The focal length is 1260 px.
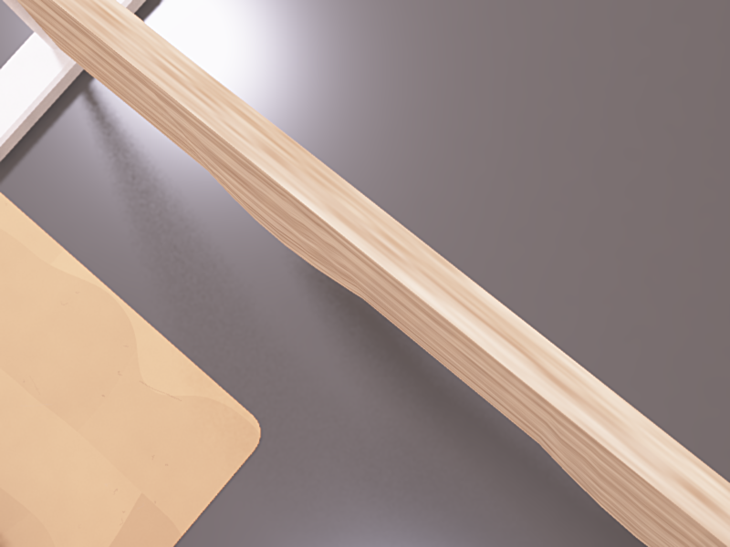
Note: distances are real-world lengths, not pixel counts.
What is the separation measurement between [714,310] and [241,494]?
21.4cm

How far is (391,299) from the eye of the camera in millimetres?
347

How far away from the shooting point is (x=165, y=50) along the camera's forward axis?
33.4 centimetres

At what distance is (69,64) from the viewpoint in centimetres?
60.8

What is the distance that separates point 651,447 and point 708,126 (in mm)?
296

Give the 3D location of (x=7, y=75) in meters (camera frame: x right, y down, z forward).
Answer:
(-0.174, -0.097, 0.613)

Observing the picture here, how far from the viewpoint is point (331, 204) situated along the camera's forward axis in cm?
31.1

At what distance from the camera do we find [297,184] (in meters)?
0.32

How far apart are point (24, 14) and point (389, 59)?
16.9cm

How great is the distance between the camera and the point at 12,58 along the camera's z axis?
0.61 m

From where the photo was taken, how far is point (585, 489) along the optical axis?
36.7 cm

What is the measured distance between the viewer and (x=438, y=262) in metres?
0.30

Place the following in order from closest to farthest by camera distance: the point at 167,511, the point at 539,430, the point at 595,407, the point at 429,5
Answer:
the point at 595,407, the point at 539,430, the point at 167,511, the point at 429,5

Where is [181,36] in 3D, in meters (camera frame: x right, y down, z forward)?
(-0.090, -0.115, 0.612)

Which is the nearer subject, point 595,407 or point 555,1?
point 595,407

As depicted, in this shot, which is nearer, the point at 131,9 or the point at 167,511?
the point at 167,511

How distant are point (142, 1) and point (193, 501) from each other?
0.811ft

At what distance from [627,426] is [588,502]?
23.8 centimetres

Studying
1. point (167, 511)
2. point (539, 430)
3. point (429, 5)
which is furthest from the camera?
point (429, 5)

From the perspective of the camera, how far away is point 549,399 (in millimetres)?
287

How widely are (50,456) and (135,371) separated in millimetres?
54

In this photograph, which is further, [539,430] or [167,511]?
[167,511]

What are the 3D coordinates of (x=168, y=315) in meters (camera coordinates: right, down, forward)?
(-0.090, 0.019, 0.572)
